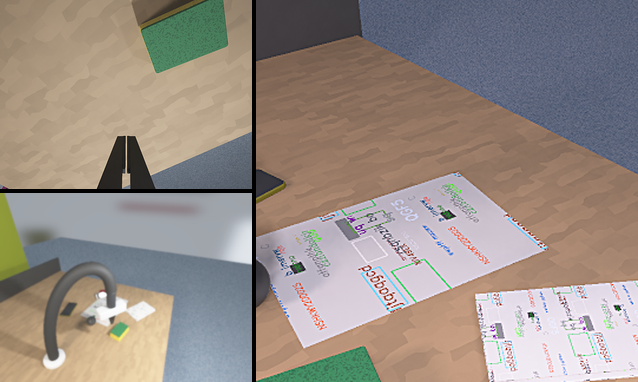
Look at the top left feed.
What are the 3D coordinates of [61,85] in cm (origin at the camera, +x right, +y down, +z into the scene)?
(-10.9, -1.6, 28.0)

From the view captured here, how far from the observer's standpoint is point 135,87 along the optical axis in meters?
0.284

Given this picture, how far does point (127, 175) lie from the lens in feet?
1.334

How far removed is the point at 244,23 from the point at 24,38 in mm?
314

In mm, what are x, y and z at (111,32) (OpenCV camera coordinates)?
(-21, -89, 238)

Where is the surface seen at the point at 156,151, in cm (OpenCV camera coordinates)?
(6.7, 12.5, 36.4)

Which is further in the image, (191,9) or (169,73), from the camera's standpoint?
(169,73)

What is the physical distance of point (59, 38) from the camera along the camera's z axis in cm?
24.1

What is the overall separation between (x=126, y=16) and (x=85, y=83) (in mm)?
124

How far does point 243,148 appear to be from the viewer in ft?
5.209

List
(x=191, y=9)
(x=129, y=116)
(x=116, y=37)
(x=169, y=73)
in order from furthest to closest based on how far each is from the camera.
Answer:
1. (x=129, y=116)
2. (x=169, y=73)
3. (x=116, y=37)
4. (x=191, y=9)

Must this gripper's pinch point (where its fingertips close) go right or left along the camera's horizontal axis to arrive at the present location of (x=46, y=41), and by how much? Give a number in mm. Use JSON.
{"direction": "left", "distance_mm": 118}

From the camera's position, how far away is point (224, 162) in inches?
66.67

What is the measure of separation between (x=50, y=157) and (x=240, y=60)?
0.413 metres

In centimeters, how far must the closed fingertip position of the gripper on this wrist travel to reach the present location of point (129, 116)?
18.8

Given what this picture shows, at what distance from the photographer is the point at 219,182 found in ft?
6.131

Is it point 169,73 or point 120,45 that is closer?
point 120,45

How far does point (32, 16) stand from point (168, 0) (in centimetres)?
18.6

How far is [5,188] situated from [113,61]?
1716mm

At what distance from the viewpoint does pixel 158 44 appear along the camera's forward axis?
0.210 meters

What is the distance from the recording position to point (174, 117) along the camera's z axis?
318mm

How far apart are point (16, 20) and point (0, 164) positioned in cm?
33.5

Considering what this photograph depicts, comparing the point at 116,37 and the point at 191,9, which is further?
the point at 116,37

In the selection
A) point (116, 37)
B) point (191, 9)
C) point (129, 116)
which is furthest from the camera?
point (129, 116)

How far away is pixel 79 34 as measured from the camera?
23.9 cm

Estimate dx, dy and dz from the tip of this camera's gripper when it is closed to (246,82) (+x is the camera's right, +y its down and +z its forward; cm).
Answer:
(20.4, -5.3, 15.5)
